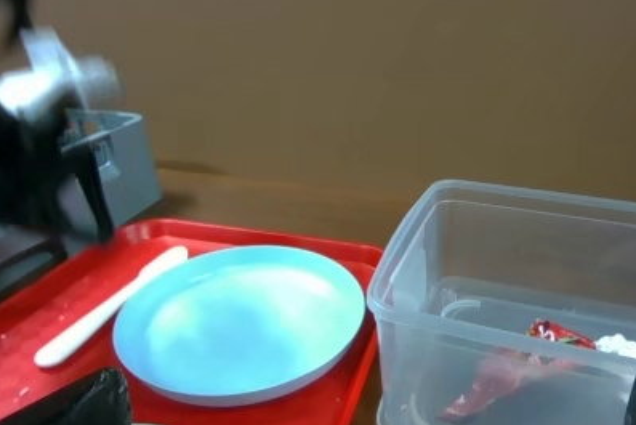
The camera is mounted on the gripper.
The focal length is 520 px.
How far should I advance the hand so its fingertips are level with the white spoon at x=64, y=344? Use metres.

0.223m.

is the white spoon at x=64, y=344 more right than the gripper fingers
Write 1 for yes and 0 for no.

0

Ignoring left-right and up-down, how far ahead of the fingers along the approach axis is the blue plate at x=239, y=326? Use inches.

9.9in.

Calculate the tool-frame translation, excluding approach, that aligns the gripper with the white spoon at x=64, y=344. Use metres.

Left by 0.228m, down by 0.176m.

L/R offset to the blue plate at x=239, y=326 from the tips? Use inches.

Left by 4.3in.

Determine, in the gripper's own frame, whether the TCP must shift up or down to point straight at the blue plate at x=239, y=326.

Down.

